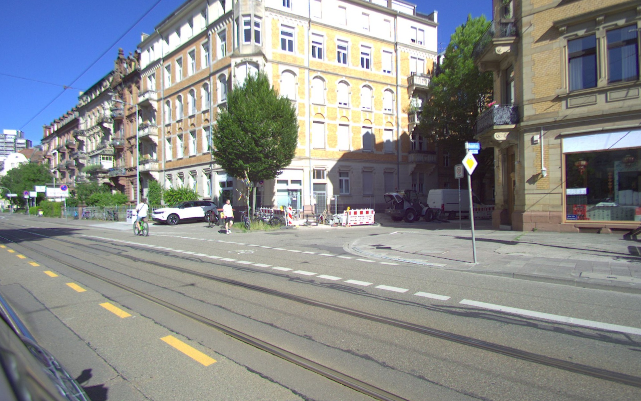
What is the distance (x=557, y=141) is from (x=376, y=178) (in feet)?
62.3

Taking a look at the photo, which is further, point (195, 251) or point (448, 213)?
point (448, 213)

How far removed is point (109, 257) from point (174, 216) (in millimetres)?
14558

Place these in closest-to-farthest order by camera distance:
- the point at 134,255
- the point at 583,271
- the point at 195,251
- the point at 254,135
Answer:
the point at 583,271 → the point at 134,255 → the point at 195,251 → the point at 254,135

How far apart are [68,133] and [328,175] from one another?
2279 inches

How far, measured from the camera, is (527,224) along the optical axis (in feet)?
44.8

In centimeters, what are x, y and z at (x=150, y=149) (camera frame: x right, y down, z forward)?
(-1890, -555, 3823)

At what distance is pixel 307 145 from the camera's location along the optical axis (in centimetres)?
2836

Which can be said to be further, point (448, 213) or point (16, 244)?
point (448, 213)

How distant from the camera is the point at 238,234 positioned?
1699cm

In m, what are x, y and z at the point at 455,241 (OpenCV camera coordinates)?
(4.85, 1.40, 11.54)

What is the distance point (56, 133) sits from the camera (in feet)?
216

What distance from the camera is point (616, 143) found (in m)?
12.0

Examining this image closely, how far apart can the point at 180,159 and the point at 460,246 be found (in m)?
29.7

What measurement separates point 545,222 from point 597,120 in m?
4.05

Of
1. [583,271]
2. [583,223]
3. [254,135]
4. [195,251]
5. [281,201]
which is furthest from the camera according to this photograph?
[281,201]

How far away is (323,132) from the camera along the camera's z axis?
29402mm

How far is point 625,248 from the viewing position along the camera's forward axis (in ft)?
28.4

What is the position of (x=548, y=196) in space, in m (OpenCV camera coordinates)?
(9.32, -0.10, 13.32)

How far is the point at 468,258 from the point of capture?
8260 millimetres

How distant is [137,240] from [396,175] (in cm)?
2467

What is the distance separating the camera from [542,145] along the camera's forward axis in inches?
528

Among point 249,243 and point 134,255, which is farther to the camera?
point 249,243
